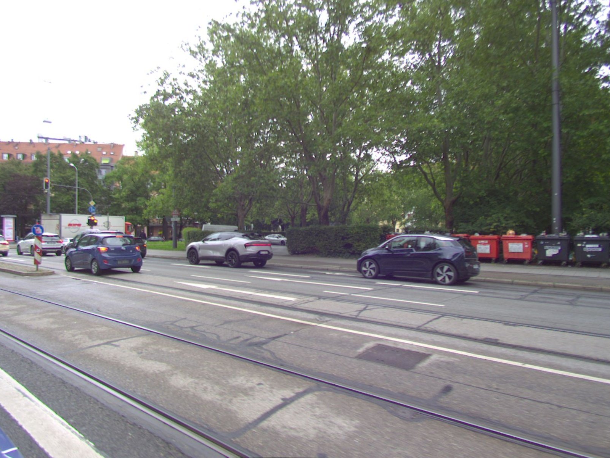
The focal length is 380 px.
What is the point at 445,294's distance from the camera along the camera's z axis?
950cm

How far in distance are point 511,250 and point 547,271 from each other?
2673mm

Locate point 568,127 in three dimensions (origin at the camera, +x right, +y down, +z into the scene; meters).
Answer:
(11.76, -4.41, 17.86)

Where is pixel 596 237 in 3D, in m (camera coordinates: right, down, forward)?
(11.63, 0.32, 16.01)

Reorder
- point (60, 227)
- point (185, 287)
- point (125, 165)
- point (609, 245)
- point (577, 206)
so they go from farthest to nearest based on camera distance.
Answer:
1. point (125, 165)
2. point (60, 227)
3. point (577, 206)
4. point (609, 245)
5. point (185, 287)

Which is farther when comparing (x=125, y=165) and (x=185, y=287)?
(x=125, y=165)

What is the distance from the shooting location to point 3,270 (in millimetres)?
13908

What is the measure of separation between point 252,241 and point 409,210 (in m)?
67.7

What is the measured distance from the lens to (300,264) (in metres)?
18.9

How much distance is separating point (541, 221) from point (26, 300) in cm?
2289

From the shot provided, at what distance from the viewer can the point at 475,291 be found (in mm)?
10354

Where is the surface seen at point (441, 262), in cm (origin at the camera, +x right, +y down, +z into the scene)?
(418, 101, 1200)

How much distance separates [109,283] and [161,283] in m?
1.55

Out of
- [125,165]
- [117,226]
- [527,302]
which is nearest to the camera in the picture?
[527,302]

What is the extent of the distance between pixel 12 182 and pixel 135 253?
62.9 m

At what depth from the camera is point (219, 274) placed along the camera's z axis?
14.0m

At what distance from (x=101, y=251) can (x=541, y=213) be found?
21536 millimetres

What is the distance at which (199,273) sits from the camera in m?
14.2

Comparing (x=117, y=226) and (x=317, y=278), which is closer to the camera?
(x=317, y=278)

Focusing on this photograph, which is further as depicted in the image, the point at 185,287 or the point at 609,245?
the point at 609,245

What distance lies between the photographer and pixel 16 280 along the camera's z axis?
445 inches

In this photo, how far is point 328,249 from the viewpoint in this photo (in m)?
22.6

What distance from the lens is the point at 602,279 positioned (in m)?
12.8
